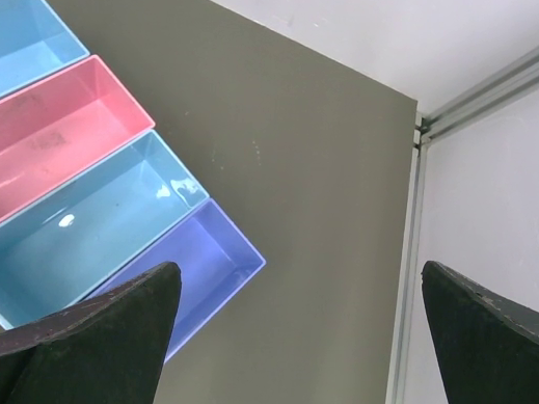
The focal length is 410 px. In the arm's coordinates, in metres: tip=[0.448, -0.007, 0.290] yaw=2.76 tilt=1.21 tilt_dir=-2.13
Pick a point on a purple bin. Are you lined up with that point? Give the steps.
Purple bin: pixel (217, 259)
Going straight down, the gripper lands at: (179, 314)
Offset right in the picture ≈ 0.031 m
Offset up in the picture ≈ 0.054 m
Picture right, in the arm's axes = (cos(yaw), sin(yaw)) = (cos(2.76), sin(2.76)) = (-0.928, 0.372)
Picture up, in the arm's axes = (-sin(yaw), cos(yaw)) = (-0.372, -0.928)
Move = offset right * picture right + offset up * picture up = 0.031 * (-0.928, 0.372) + 0.054 * (-0.372, -0.928) = (-0.049, -0.039) m
Goal = tip + move = (0.448, -0.007) + (-0.049, -0.039) = (0.399, -0.046) m
Length of the move = sqrt((-0.049)^2 + (-0.039)^2) = 0.063 m
Lined up (within 0.02 m)? 0.063 >= 0.02, so no
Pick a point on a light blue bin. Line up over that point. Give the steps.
Light blue bin: pixel (53, 253)
Going straight down, the gripper lands at: (179, 314)
Offset right in the picture ≈ -0.109 m
Offset up in the picture ≈ 0.046 m
Picture right, in the arm's axes = (cos(yaw), sin(yaw)) = (cos(2.76), sin(2.76)) = (-0.928, 0.372)
Picture up, in the arm's axes = (-sin(yaw), cos(yaw)) = (-0.372, -0.928)
Move = offset right * picture right + offset up * picture up = -0.109 * (-0.928, 0.372) + 0.046 * (-0.372, -0.928) = (0.084, -0.083) m
Goal = tip + move = (0.448, -0.007) + (0.084, -0.083) = (0.532, -0.090) m
Length of the move = sqrt(0.084^2 + (-0.083)^2) = 0.118 m
Already lined up (within 0.02 m)? 0.118 >= 0.02, so no
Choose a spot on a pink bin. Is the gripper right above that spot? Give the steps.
Pink bin: pixel (44, 134)
Going straight down, the gripper lands at: (179, 314)
Offset right in the picture ≈ -0.133 m
Offset up in the picture ≈ 0.151 m
Picture right, in the arm's axes = (cos(yaw), sin(yaw)) = (cos(2.76), sin(2.76)) = (-0.928, 0.372)
Picture up, in the arm's axes = (-sin(yaw), cos(yaw)) = (-0.372, -0.928)
Move = offset right * picture right + offset up * picture up = -0.133 * (-0.928, 0.372) + 0.151 * (-0.372, -0.928) = (0.067, -0.190) m
Goal = tip + move = (0.448, -0.007) + (0.067, -0.190) = (0.515, -0.197) m
Length of the move = sqrt(0.067^2 + (-0.190)^2) = 0.201 m
Lined up (within 0.02 m)? 0.201 >= 0.02, so no
